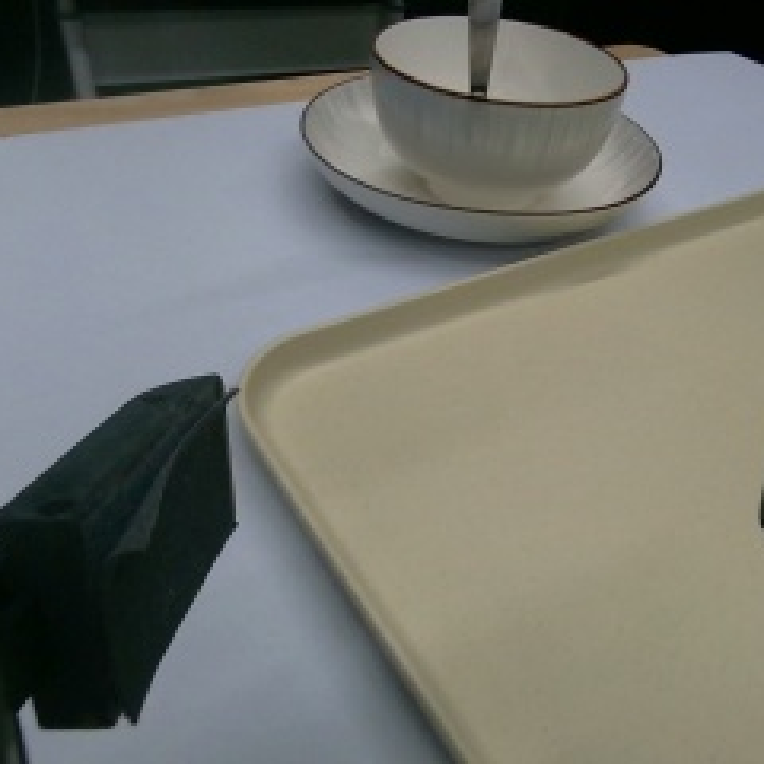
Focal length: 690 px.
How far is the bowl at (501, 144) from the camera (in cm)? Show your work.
True size ≈ 10.2 cm
Edge pixels: (374, 102), (611, 123)
Size in the image = √((611 - 374)² + (123 - 102)²) = 238 px
Distance = focal length · true size / size in the image = 690 · 10.2 / 238 = 29.6 cm
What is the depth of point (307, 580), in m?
0.186
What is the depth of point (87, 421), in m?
0.221
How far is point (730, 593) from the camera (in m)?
0.194
